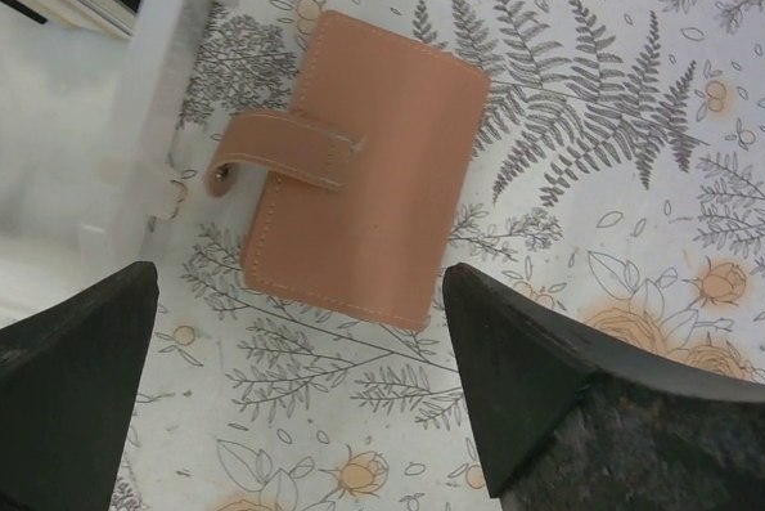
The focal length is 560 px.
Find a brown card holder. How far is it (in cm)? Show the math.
Position in the image: (363, 152)
Endpoints: (301, 301), (376, 27)
Span in the image = √((376 - 301)² + (301 - 27)²) = 284 px
Actual span ≈ 10.3 cm
Distance from the camera = focal length · actual span / span in the image = 560 · 10.3 / 284 = 20.3 cm
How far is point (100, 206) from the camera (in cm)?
15.0
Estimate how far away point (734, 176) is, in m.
0.239
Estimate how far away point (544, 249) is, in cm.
23.3
